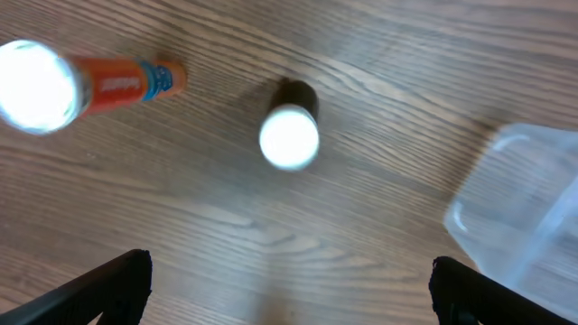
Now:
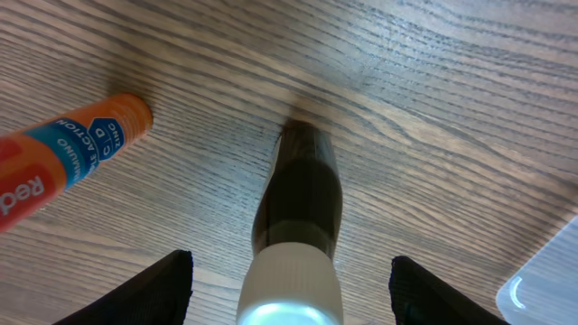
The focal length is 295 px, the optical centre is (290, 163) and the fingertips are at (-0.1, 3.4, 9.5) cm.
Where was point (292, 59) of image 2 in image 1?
[286, 35]
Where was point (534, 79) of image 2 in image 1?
[442, 47]
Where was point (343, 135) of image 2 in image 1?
[322, 89]
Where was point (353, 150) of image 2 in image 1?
[329, 100]
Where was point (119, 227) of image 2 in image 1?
[152, 170]
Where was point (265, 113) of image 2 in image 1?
[267, 73]
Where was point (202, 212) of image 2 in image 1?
[218, 154]
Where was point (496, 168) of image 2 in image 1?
[429, 112]
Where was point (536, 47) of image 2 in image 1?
[441, 26]
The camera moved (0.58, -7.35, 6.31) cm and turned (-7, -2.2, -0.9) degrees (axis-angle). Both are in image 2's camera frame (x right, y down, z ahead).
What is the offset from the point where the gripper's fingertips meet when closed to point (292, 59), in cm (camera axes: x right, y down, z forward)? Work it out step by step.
Match in image 1: (286, 35)
Lens distortion: small
With the camera's turn undone = (286, 35) rotated by (7, 2.2, 0.9) degrees = (300, -10)
Disparity in y = -10 - 59 = -69 px
Pixels from centre = -10 - 163 = -173 px
Depth = (focal length * move down - pixels from centre * move ahead) / disparity = (295 * (-7.35) - (-173) * 6.31) / (-69) = (-2168.25 - (-1091.63)) / (-69) = -1076.62 / (-69) = 15.6 cm
Right of the camera = (x - centre x) * depth / focal length = (292 - 290) * 15.6 / 295 = 0.1 cm
Down from the camera = (y - centre y) * depth / focal length = (59 - 163) * 15.6 / 295 = -5.5 cm
Offset = (right, down, depth) - fingertips = (0.1, -5.5, 15.6) - (-0.1, 3.4, 9.5) = (0.2, -8.9, 6.1) cm
Is that point where the fingertips would close? no
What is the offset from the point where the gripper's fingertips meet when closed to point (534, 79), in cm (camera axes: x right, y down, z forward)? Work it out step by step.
Match in image 1: (442, 47)
Lens distortion: small
With the camera's turn undone = (442, 47) rotated by (7, 2.2, 0.9) degrees = (468, 3)
Disparity in y = 3 - 79 = -76 px
Pixels from centre = 3 - 163 = -160 px
Depth = (focal length * move down - pixels from centre * move ahead) / disparity = (295 * (-7.35) - (-160) * 6.31) / (-76) = (-2168.25 - (-1009.6)) / (-76) = -1158.65 / (-76) = 15.2 cm
Right of the camera ≈ 12.7 cm
Down from the camera ≈ -4.4 cm
Offset = (right, down, depth) - fingertips = (12.7, -4.4, 15.2) - (-0.1, 3.4, 9.5) = (12.8, -7.8, 5.7) cm
Is that point where the fingertips would close? no
